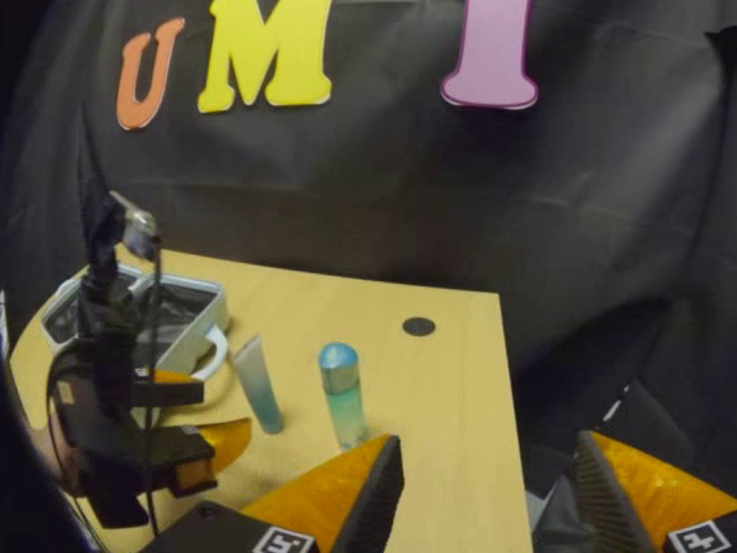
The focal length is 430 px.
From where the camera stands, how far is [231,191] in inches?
33.49

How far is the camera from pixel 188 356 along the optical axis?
597mm

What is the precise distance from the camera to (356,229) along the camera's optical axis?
0.819 m

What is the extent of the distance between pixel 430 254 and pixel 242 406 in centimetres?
45.7

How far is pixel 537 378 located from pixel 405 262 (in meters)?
0.419

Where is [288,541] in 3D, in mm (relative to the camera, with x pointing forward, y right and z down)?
(74, -22, 62)

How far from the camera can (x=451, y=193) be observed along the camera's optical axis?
738 millimetres

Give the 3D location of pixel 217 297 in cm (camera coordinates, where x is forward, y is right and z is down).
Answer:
(66.1, -24.4, 3.5)

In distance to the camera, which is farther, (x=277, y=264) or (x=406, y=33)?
(x=277, y=264)

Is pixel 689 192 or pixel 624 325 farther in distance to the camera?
pixel 624 325

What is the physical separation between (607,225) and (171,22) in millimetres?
1008

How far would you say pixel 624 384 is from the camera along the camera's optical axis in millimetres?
829

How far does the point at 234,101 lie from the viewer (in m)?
0.766

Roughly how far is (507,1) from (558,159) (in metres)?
0.327

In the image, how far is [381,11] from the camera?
61.6 cm

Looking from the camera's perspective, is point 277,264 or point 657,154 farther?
point 277,264

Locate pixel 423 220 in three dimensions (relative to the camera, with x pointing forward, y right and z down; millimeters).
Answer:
(774, 98, -117)

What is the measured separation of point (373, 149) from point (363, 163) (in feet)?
0.117

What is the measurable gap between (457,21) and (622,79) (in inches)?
11.65

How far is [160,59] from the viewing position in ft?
2.442

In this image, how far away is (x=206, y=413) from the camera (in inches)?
21.56
